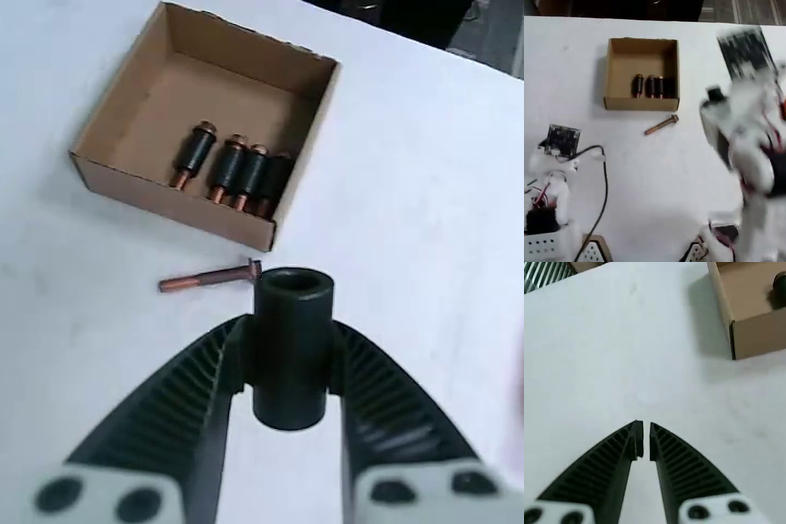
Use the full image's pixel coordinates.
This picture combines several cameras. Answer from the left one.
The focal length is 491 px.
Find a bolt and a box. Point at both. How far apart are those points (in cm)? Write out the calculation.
Bolt: pixel (210, 278), depth ≈ 35.6 cm
Box: pixel (166, 202), depth ≈ 35.5 cm
Gap across the image ≈ 6.3 cm
Depth gap = 35.6 - 35.5 = 0.1 cm
Total distance = √(gap across the image² + depth gap²) = √(6.3² + 0.1²) = 6.3 cm
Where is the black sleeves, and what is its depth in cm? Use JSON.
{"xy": [233, 171], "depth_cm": 38.1}
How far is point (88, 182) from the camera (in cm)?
36.5
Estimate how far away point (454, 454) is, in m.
0.086
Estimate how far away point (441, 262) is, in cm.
39.6
